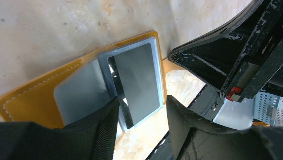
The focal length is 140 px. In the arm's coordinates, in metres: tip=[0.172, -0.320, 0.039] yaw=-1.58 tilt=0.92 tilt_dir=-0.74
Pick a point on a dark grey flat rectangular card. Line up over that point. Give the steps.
Dark grey flat rectangular card: pixel (137, 77)
Going straight down, the gripper lands at: (134, 95)
Gap right in the image ≈ 0.003 m
Gap up in the image ≈ 0.020 m
Image right, in the arm's axes = (cos(yaw), sin(yaw)) = (cos(-1.58), sin(-1.58)) = (-0.009, -1.000)
Image up, in the arm's axes = (-sin(yaw), cos(yaw)) = (1.000, -0.009)
Move = gap right · image right + gap up · image up = 0.003 · (-0.009, -1.000) + 0.020 · (1.000, -0.009) = (0.020, -0.003) m
New position = tip + move = (0.172, -0.320) + (0.020, -0.003) = (0.192, -0.323) m
Length of the move = √(0.020² + (-0.003)²) = 0.02022 m
Lined up before the move (within 0.02 m)? 0.02022 ≥ 0.02, so no
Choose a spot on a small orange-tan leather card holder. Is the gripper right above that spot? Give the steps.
Small orange-tan leather card holder: pixel (30, 99)
Going straight down, the gripper lands at: (134, 95)
Gap right in the image ≈ -0.090 m
Gap up in the image ≈ 0.014 m (measured parallel to the ground, though from here the point appears below the landing spot)
Image right, in the arm's axes = (cos(yaw), sin(yaw)) = (cos(-1.58), sin(-1.58)) = (-0.009, -1.000)
Image up, in the arm's axes = (-sin(yaw), cos(yaw)) = (1.000, -0.009)
Move = gap right · image right + gap up · image up = -0.090 · (-0.009, -1.000) + 0.014 · (1.000, -0.009) = (0.015, 0.090) m
New position = tip + move = (0.172, -0.320) + (0.015, 0.090) = (0.187, -0.230) m
Length of the move = √(0.015² + 0.090²) = 0.091 m
Lined up (within 0.02 m)? 0.091 ≥ 0.02, so no
